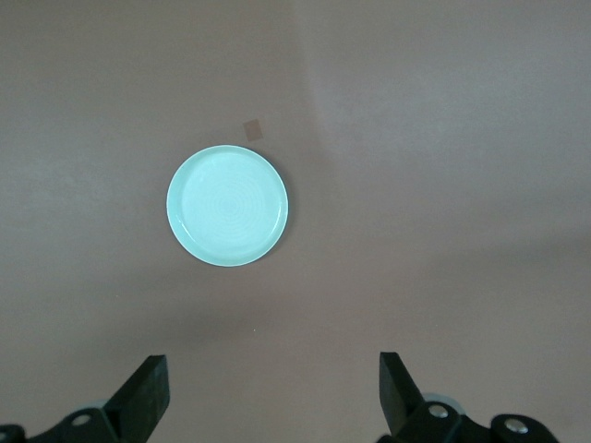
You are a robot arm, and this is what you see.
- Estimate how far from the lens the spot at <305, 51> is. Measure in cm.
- 53.4 centimetres
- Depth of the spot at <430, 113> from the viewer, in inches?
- 21.3 inches
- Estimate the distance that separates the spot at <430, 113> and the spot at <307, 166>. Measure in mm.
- 203 millimetres
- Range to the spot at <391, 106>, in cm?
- 54.2 centimetres
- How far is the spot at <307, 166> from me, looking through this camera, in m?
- 0.553 metres
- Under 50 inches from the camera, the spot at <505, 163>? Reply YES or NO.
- YES
